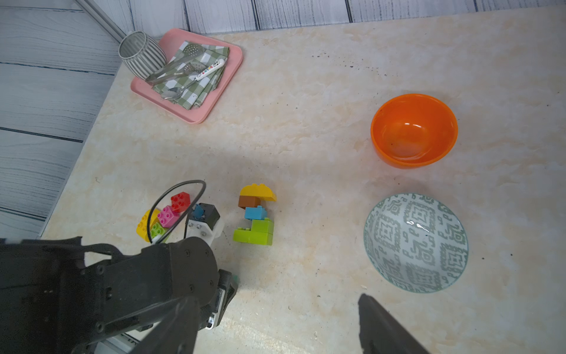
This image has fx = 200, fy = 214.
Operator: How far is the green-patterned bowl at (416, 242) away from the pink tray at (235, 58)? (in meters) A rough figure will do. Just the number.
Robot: 0.52
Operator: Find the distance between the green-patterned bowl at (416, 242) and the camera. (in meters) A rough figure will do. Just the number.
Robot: 0.28
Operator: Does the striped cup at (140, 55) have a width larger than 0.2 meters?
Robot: No
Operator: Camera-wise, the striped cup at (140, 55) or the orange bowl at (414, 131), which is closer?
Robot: orange bowl
